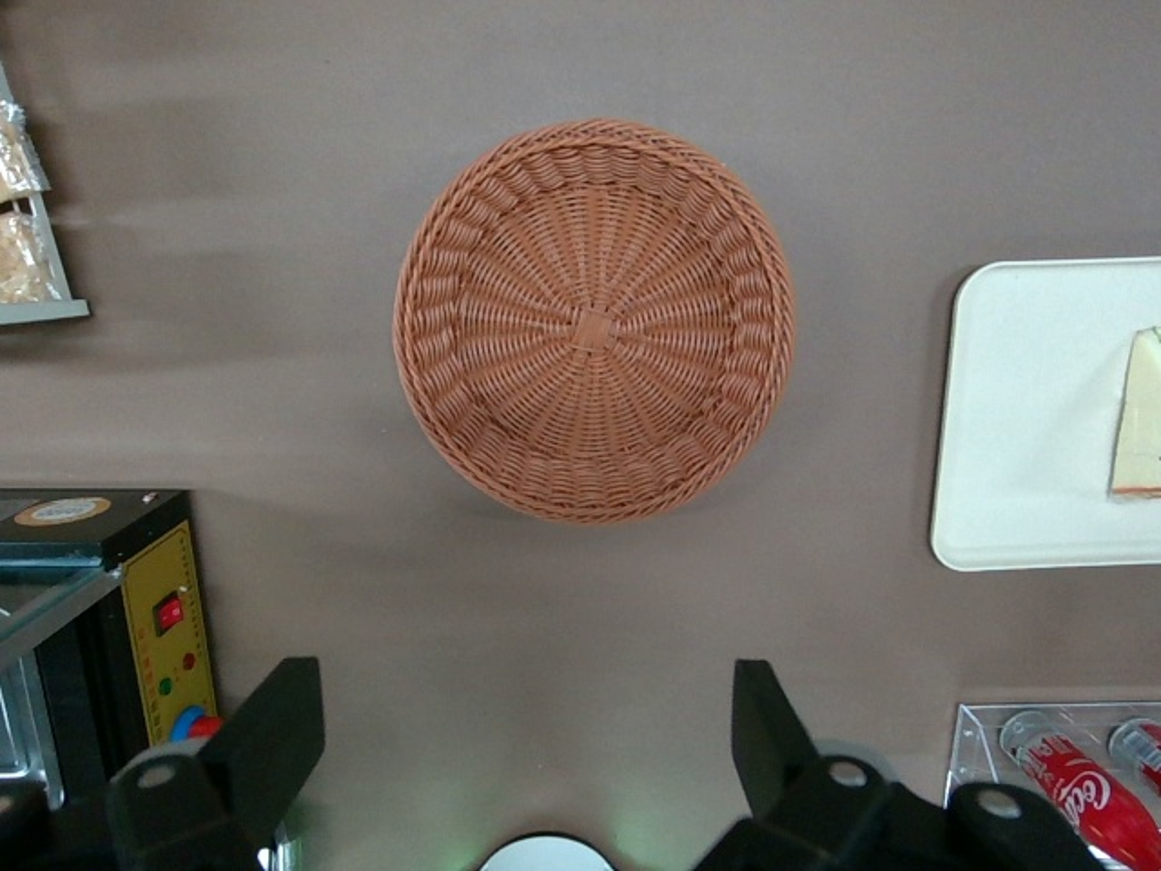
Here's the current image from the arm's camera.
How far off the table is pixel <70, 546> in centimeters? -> It's 12.0 cm up.
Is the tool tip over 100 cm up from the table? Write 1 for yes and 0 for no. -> 0
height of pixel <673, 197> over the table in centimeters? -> Its height is 2.4 cm.
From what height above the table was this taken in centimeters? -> The camera is at 57.4 cm.
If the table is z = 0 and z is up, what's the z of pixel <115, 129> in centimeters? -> Its height is 0.0 cm.
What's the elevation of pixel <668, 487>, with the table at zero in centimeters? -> It's 4.6 cm up.
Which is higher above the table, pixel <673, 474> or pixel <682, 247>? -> It's pixel <673, 474>.
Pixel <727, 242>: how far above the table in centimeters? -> Its height is 3.0 cm.
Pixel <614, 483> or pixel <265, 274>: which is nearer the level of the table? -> Pixel <265, 274> is lower.
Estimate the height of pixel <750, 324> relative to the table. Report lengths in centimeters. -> It's 3.3 cm up.
